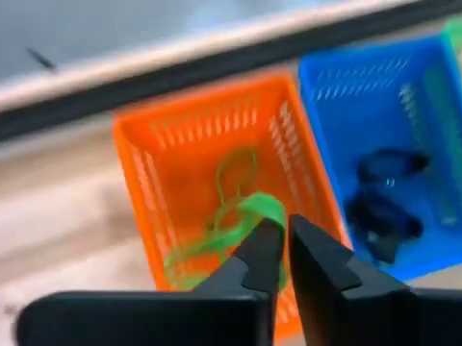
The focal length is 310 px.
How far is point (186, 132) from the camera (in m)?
0.22
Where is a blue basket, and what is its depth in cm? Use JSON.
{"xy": [385, 99], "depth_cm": 26.8}
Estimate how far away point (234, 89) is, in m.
0.19
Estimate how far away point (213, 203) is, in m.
0.24
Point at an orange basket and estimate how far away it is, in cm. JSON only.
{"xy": [177, 134], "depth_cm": 21.9}
